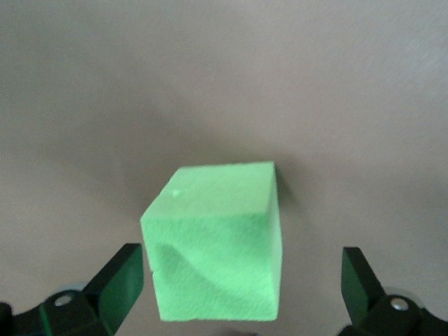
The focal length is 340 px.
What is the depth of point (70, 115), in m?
0.209
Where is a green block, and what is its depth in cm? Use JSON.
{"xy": [212, 230], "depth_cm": 14.8}
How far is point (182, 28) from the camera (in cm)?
18.9
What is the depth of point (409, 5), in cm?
17.5
